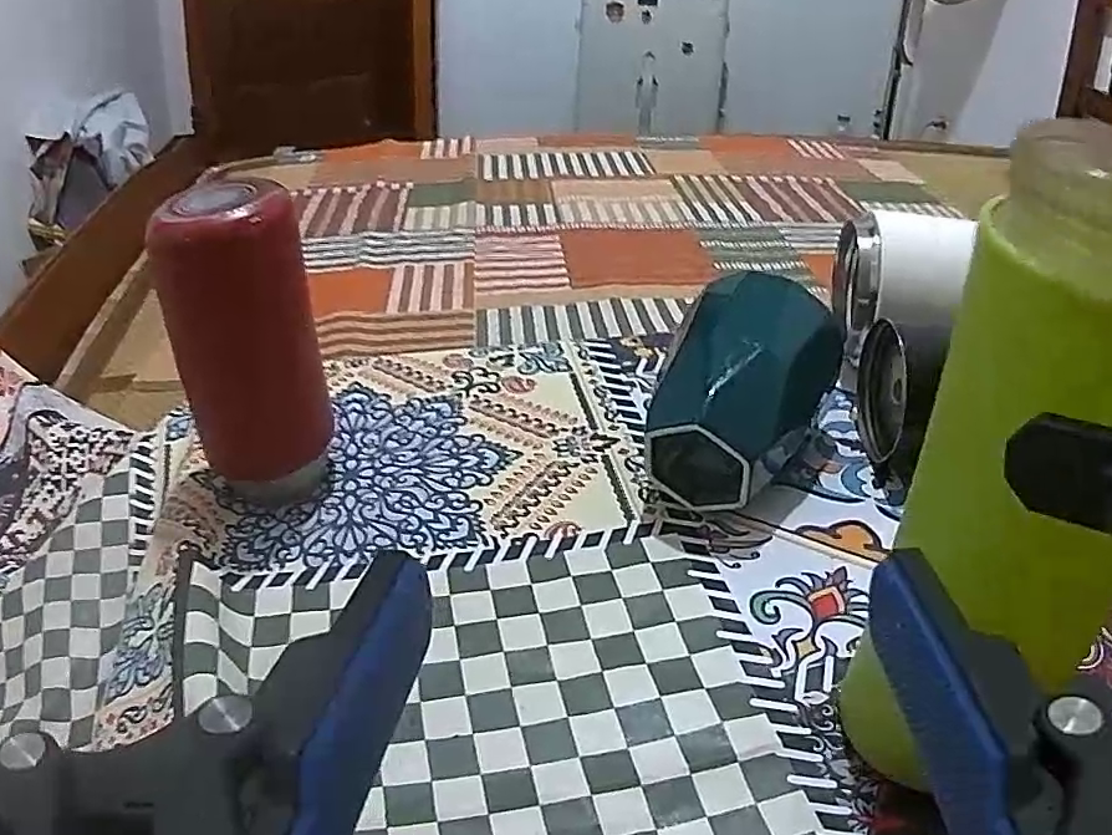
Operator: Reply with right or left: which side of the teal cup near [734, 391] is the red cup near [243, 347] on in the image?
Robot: Left
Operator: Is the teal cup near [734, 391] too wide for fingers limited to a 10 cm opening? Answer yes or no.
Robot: No
